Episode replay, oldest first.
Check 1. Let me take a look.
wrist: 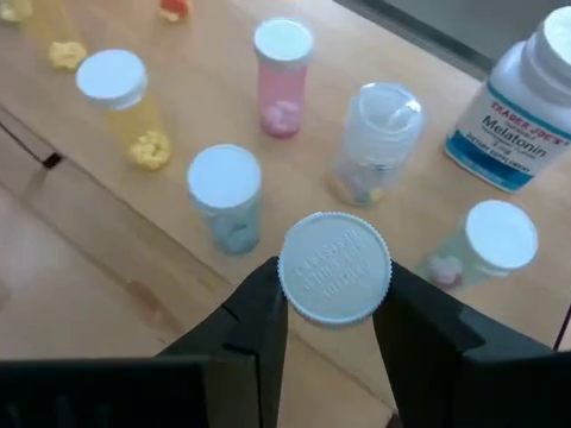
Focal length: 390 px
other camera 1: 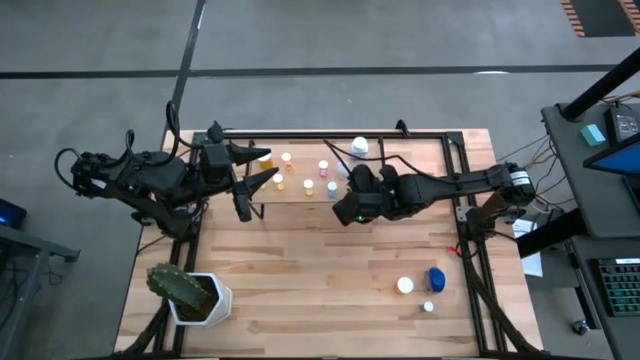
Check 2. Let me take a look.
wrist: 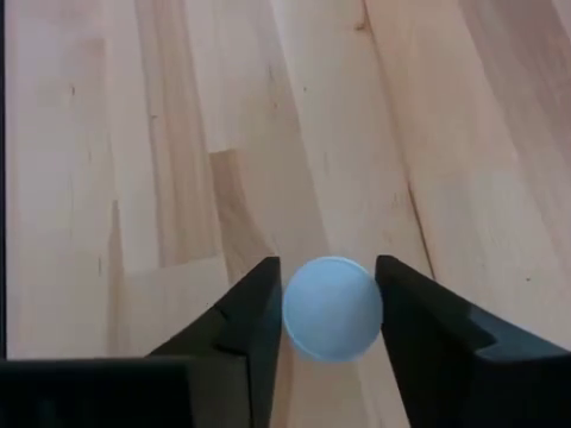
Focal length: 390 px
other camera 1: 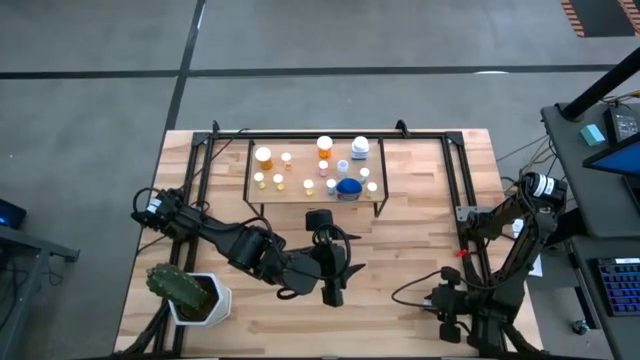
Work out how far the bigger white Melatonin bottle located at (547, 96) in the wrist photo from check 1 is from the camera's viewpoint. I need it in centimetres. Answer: 15.4
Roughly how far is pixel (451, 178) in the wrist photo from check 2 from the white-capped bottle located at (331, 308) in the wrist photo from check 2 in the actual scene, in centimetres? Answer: 9.7
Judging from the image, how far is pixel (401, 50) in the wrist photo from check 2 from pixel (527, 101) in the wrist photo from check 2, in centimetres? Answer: 6.3
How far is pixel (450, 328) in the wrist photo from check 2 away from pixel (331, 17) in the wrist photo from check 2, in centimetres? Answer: 17.3
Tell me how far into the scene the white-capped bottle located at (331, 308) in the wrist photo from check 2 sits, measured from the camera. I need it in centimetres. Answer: 10.2
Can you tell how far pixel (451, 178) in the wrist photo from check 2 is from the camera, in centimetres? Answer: 16.6
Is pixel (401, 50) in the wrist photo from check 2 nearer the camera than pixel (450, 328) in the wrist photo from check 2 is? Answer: No.
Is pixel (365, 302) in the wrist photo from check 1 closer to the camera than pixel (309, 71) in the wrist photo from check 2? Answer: Yes.
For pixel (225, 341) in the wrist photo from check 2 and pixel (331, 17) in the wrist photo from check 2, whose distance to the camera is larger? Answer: pixel (331, 17) in the wrist photo from check 2
